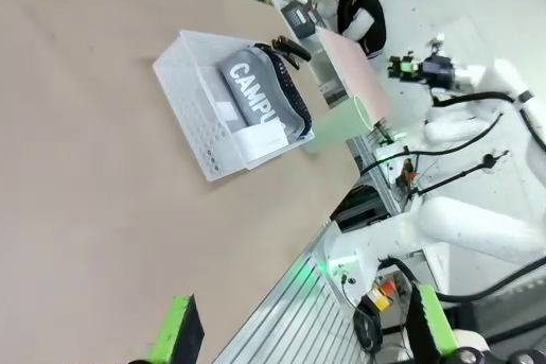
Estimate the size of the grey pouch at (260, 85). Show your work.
Physical size ≈ 18.9 cm
Opposite edges: (242, 50), (291, 143)
Size in the image = √((291 - 242)² + (143 - 50)²) = 105 px
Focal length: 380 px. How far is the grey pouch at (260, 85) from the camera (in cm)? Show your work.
Distance from the camera = focal length × physical size / size in the image = 380 × 18.9 / 105 = 68.4 cm
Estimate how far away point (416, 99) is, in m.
2.828
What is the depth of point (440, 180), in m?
2.929
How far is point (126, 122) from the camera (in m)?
0.452
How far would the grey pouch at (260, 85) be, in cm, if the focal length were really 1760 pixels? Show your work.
Distance from the camera = focal length × physical size / size in the image = 1760 × 18.9 / 105 = 316.8 cm
